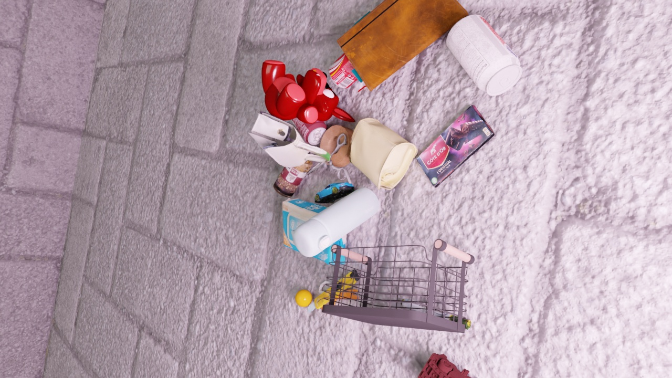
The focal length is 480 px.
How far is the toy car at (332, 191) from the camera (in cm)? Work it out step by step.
Edges: (314, 202), (350, 183)
Real size ≈ 9.1 cm
Size in pixels = √((350 − 314)² + (202 − 183)²) = 41 px
Distance from the camera = focal length × real size / size in pixels = 480 × 9.1 / 41 = 106.5 cm
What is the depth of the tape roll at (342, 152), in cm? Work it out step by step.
Edges: (336, 124), (336, 167)
Real size ≈ 9.7 cm
Size in pixels = 167 − 124 = 43 px
Distance from the camera = focal length × real size / size in pixels = 480 × 9.7 / 43 = 108.3 cm
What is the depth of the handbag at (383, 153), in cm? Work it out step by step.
Edges: (352, 133), (407, 170)
Real size ≈ 13.6 cm
Size in pixels = √((407 − 352)² + (170 − 133)²) = 66 px
Distance from the camera = focal length × real size / size in pixels = 480 × 13.6 / 66 = 98.9 cm
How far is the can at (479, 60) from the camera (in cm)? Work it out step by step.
Edges: (457, 21), (510, 88)
Real size ≈ 14.9 cm
Size in pixels = √((510 − 457)² + (88 − 21)²) = 85 px
Distance from the camera = focal length × real size / size in pixels = 480 × 14.9 / 85 = 84.1 cm
